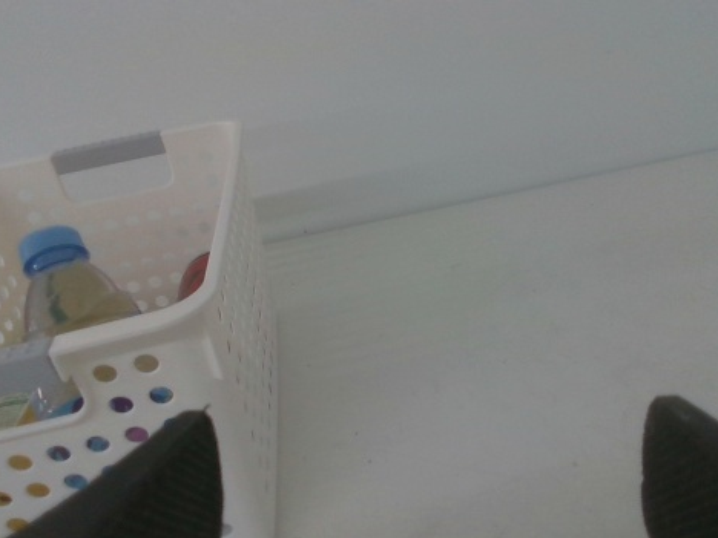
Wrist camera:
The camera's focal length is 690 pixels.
**The bottle at (77, 299) is on the left or the right of the end effector? Tell me briefly.**
Left, judging by the image.

**What's the spacing between the jaw tips and the round blue cap? Tell me briefly.**
About 0.340 m from the round blue cap.

**Still short of the bottle at (77, 299) after the jaws advance 0.1 m straight ahead?**
Yes.

